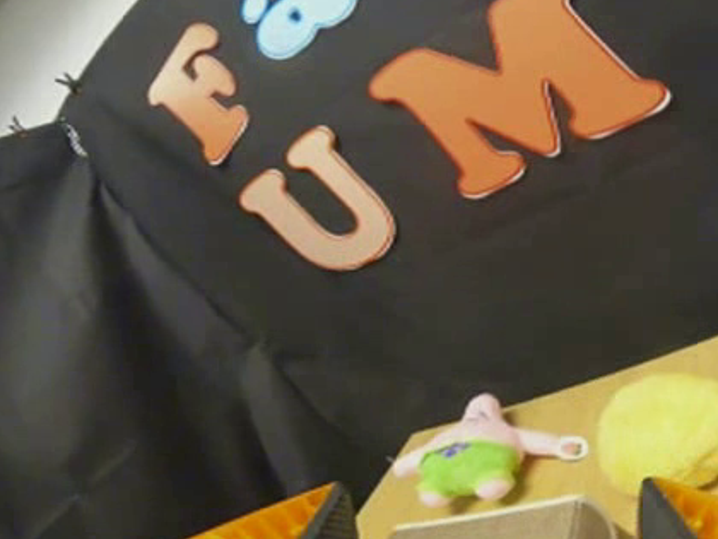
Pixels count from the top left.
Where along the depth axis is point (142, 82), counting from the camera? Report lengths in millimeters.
1047 mm
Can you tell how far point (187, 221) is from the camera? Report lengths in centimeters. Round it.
111 cm
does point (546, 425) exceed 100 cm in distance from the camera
no
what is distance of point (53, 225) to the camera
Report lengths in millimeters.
1044 mm
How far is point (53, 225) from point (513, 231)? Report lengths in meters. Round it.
0.90 m
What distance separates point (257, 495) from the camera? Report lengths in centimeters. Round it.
107 cm
